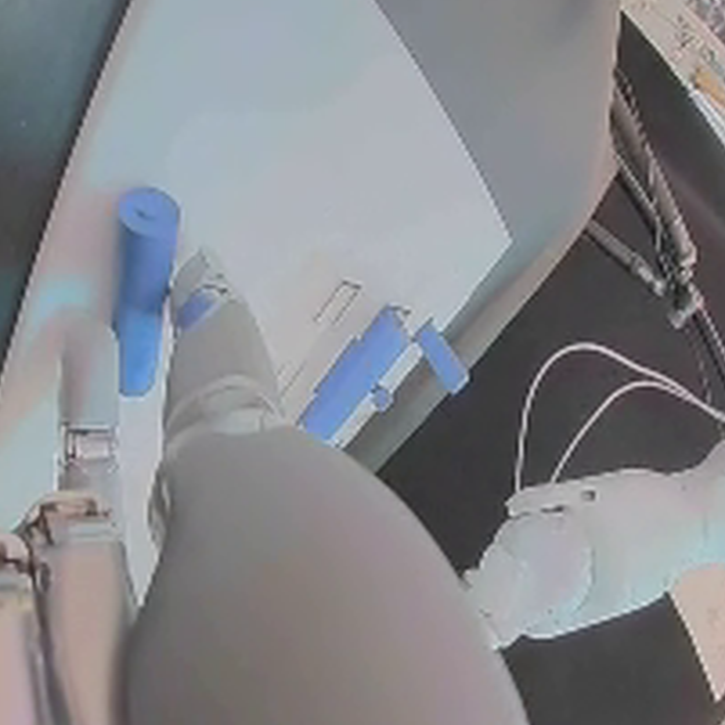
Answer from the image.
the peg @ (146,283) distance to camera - 0.11 m
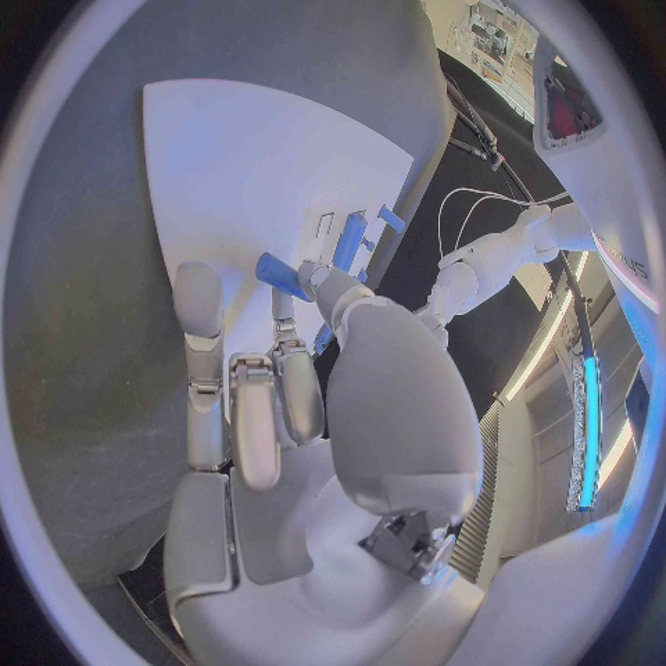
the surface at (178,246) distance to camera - 0.07 m
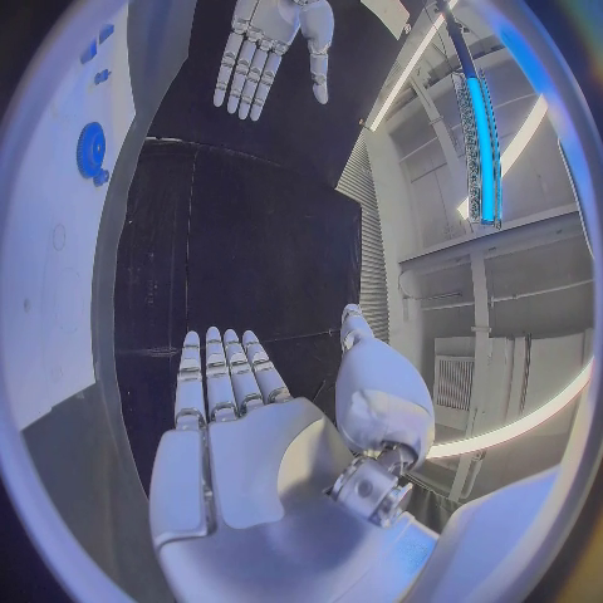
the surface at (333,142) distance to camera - 0.85 m
